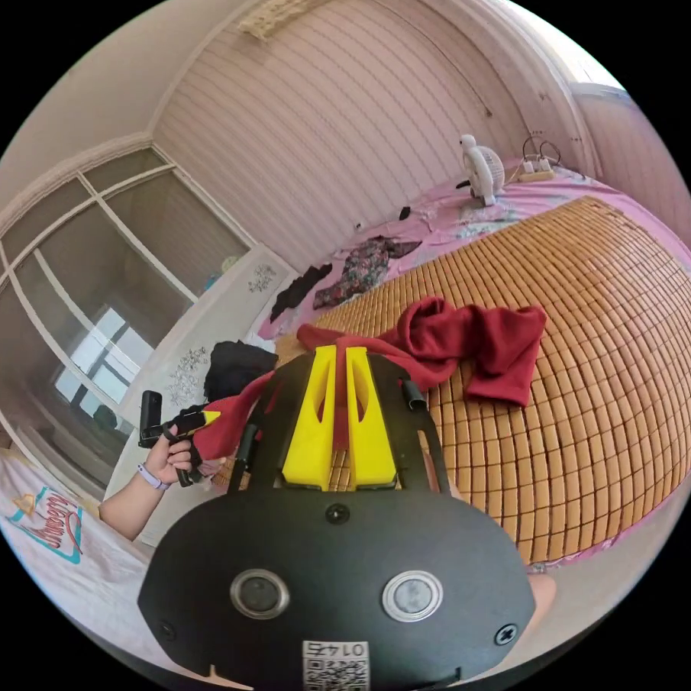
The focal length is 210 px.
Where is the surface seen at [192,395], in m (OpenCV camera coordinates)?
(-0.949, 0.312, 1.105)

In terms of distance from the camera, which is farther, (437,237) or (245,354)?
(245,354)

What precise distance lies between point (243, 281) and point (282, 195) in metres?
0.821

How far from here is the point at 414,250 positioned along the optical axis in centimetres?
82.9

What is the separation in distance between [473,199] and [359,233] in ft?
3.280

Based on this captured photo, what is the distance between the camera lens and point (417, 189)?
1.342 meters

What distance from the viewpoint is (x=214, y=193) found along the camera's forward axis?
5.064ft

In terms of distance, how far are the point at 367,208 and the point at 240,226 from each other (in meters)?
1.249

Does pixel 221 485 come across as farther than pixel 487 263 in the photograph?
Yes

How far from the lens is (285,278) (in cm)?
195.4

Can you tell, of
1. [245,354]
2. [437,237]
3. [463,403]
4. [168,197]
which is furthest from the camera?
[168,197]

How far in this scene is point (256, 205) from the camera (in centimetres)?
163.3

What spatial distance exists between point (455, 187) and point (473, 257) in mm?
917

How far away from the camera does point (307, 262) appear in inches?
78.52

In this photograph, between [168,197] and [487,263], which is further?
[168,197]

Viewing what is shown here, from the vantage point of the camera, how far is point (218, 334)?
4.455 feet

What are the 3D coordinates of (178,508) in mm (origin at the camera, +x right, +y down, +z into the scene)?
(-1101, 1091, 896)

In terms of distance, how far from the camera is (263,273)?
5.848 ft

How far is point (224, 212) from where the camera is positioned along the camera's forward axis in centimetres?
168.1

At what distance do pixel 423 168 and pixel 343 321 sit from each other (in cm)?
139.2

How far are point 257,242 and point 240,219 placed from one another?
29.9 cm

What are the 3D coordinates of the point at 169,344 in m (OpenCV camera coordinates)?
(-1.123, -0.006, 1.091)

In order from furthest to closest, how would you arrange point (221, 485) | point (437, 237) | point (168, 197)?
point (168, 197) > point (437, 237) > point (221, 485)
